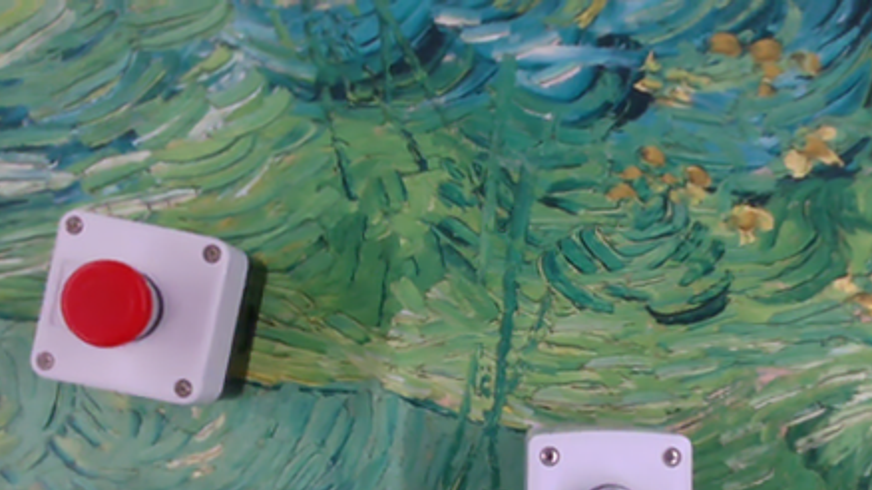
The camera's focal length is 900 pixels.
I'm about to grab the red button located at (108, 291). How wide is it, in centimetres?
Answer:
4 centimetres.
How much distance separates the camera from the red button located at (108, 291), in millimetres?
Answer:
358 millimetres.
